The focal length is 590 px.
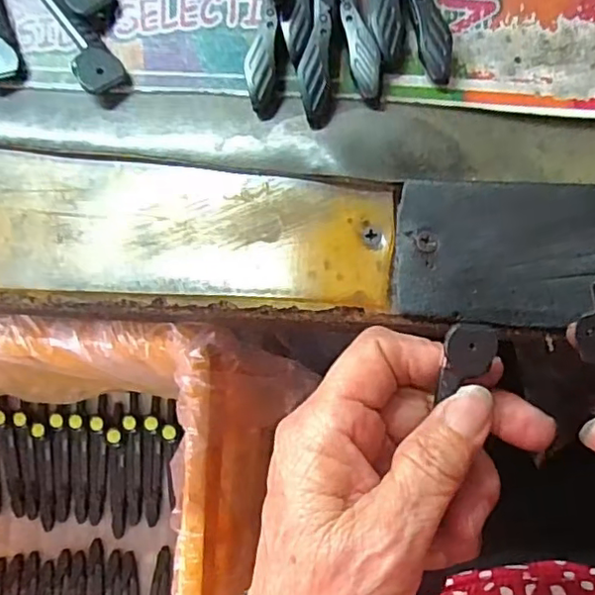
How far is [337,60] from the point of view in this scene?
237 millimetres

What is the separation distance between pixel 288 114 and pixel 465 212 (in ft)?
0.248

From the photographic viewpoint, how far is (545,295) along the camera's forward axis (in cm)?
20.0

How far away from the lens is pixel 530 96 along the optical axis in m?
0.224

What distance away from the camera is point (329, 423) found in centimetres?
17.4

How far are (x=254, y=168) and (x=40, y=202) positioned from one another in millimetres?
84

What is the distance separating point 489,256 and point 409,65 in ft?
0.268

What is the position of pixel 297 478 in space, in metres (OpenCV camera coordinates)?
(0.001, 0.054, 0.167)

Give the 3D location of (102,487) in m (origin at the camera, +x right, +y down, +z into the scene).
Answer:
(-0.193, 0.198, 0.599)

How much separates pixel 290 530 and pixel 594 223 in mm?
146

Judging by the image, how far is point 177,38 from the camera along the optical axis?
10.22 inches

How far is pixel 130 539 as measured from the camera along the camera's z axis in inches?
22.81

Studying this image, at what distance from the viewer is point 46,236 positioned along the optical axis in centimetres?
24.8

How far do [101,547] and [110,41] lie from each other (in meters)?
0.490

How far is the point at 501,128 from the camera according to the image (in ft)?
0.737

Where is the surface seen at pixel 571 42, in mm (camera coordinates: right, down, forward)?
(103, -91, 229)

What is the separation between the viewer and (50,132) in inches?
10.10

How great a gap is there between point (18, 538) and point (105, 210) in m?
0.504
